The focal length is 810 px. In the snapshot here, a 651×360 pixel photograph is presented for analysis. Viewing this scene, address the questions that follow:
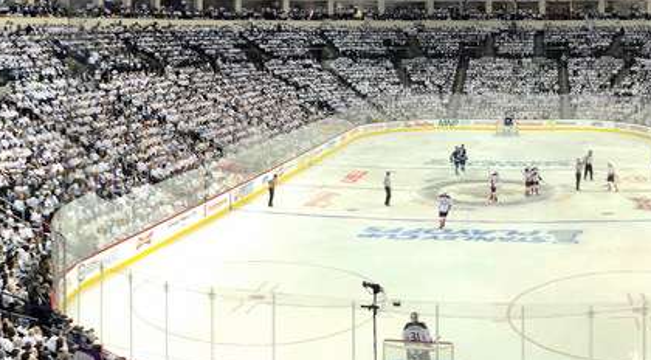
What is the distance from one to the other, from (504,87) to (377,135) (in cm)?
982

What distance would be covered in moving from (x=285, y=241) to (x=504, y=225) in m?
6.87

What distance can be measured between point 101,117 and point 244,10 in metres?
33.4

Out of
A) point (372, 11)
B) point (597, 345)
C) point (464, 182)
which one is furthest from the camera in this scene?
point (372, 11)

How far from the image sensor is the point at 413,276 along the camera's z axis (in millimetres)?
20630

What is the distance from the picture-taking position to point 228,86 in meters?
43.5

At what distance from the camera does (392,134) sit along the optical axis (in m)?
45.6

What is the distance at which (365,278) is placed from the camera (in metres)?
20.7

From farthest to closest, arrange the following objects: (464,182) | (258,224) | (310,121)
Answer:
(310,121), (464,182), (258,224)

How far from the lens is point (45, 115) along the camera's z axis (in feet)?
100

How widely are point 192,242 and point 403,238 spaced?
6.07 meters

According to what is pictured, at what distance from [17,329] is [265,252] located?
9.45 metres

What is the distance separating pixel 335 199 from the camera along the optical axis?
1188 inches

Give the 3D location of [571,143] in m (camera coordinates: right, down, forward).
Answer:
(12.94, -1.85, 41.32)

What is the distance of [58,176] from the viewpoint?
25.3 metres

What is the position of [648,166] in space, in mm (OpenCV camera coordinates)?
(14159, -482, 33937)

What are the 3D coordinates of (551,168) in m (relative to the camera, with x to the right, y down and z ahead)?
(9.98, -0.46, 34.93)

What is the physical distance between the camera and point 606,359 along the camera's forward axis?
1470 cm

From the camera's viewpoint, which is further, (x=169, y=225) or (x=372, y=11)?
(x=372, y=11)

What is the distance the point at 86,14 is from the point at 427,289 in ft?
112

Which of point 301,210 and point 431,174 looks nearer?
point 301,210

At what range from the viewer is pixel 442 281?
2012 centimetres

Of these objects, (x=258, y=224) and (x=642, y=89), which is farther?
(x=642, y=89)
